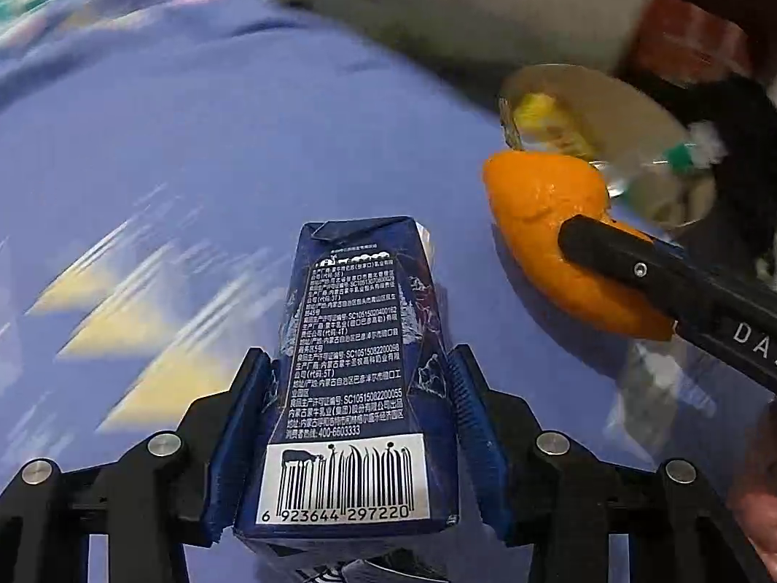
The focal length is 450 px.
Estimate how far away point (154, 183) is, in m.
0.25
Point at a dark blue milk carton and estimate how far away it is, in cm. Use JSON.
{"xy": [353, 475], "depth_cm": 7.5}
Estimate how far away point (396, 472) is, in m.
0.07
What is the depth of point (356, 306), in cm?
11.8
